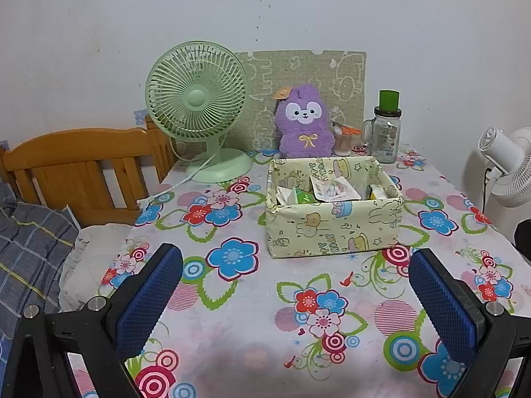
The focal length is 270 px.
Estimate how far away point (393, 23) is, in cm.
67.4
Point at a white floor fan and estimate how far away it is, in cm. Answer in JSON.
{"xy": [521, 157], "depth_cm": 66.7}
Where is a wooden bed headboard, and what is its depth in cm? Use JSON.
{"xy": [63, 161], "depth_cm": 70.7}
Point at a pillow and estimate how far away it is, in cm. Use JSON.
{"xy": [97, 245], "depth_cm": 52.4}
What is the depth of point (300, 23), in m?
0.663
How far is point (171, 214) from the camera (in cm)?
51.0
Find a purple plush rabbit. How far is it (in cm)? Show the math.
Pixel: (302, 117)
Endpoints: (277, 126), (327, 118)
Size in pixels = sqrt((327 - 277)**2 + (126 - 118)**2) = 51 px
Actual size ~ 13.1 cm
Depth = focal length * actual size / size in pixels = 270 * 13.1 / 51 = 69.4 cm
